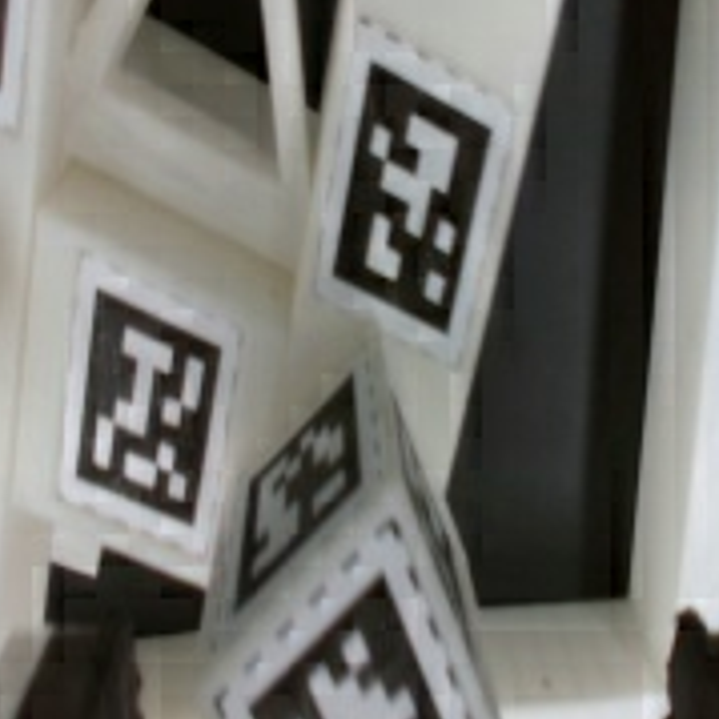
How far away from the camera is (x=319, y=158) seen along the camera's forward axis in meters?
0.104

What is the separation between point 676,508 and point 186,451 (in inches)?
6.17

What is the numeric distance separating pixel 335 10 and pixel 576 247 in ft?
0.290

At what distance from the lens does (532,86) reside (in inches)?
4.02

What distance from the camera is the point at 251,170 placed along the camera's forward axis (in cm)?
11.0

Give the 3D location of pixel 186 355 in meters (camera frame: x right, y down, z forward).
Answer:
(-0.029, 0.000, 0.108)

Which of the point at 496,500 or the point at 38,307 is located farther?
the point at 496,500

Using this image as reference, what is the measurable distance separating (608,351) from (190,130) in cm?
15.6

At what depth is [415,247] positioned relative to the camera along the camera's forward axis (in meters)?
0.107

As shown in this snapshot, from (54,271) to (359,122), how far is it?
52mm

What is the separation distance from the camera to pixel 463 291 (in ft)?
0.356

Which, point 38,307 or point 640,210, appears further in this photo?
point 640,210

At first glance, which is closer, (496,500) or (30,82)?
(30,82)

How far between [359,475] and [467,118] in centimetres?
3.9

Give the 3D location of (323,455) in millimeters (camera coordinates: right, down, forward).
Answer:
(-6, 8, 97)

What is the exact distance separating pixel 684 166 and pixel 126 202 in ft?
0.522

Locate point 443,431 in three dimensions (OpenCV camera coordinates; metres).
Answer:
(0.015, 0.007, 0.113)

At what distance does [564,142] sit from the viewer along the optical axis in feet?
0.649

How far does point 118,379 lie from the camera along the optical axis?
0.109 meters

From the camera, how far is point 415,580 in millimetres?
83

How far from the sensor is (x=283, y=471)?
0.104 metres
